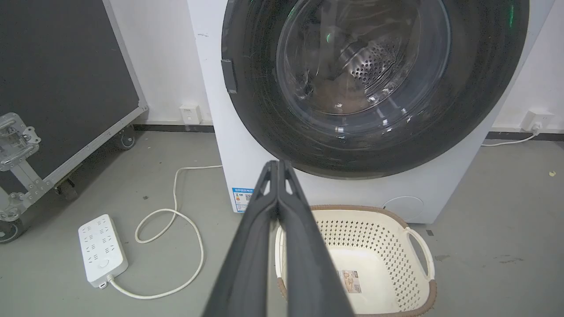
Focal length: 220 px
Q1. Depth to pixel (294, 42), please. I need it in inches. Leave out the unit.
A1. 16.2

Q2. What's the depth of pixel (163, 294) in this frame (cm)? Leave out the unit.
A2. 52.8

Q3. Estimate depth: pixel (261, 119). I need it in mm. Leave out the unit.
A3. 450

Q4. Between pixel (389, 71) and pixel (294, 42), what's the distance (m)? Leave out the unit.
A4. 0.201

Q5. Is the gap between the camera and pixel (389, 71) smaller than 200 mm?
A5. nope

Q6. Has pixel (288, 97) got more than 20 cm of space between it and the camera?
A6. yep

